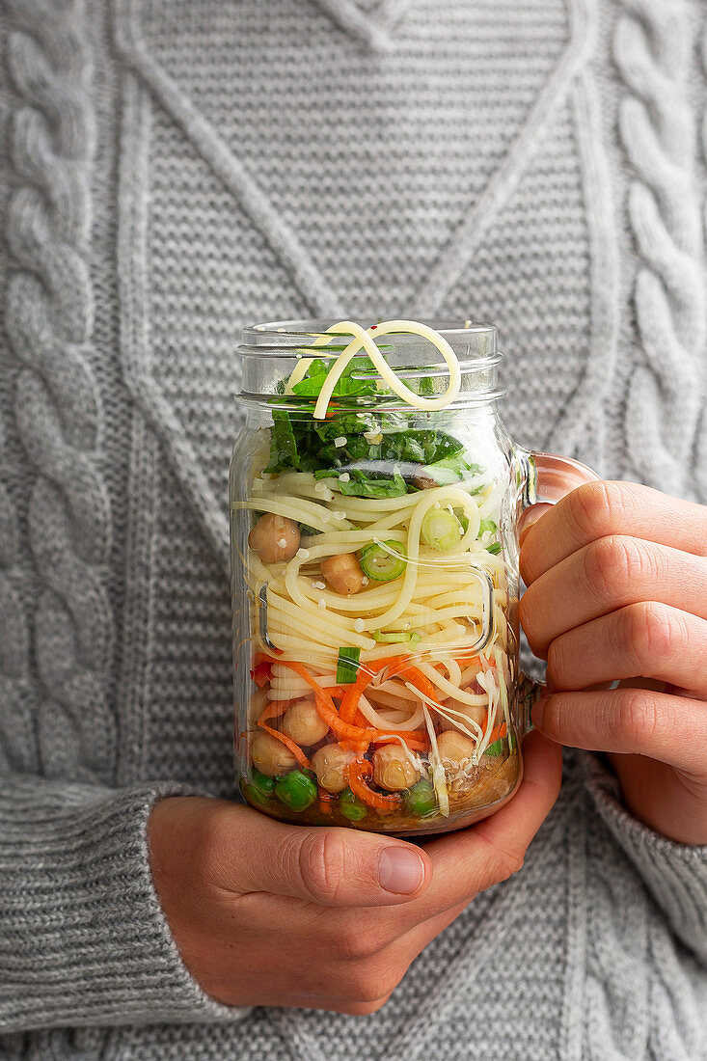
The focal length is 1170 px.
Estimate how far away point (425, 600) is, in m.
0.298
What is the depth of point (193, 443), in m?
0.414
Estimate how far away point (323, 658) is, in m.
0.297
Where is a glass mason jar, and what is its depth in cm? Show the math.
Pixel: (378, 584)
Edge pixels: (373, 333), (382, 829)
Apparent span = √((382 − 373)² + (829 − 333)²) = 496 px
True span ≈ 12.8 cm
Distance = focal length × true span ÷ apparent span = 1170 × 12.8 ÷ 496 = 30.2 cm
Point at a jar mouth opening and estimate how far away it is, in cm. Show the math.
Pixel: (396, 349)
Edge pixels: (241, 358), (500, 360)
Apparent span = √((500 − 241)² + (360 − 358)²) = 259 px
True span ≈ 7.0 cm
Distance = focal length × true span ÷ apparent span = 1170 × 7.0 ÷ 259 = 31.6 cm
